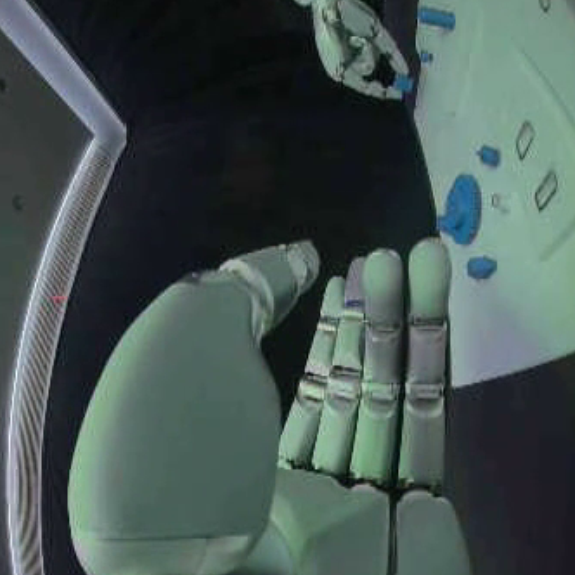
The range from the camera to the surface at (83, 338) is 924 millimetres.
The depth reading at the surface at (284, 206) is 834 millimetres.
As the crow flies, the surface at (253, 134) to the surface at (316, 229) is 505 millimetres.
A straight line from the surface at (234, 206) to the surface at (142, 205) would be 570 millimetres long.
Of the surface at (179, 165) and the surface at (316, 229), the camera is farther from the surface at (179, 165).
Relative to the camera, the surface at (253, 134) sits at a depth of 981 millimetres.
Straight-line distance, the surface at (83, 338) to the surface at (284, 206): 1136 millimetres.
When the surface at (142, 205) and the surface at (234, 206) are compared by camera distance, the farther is the surface at (142, 205).
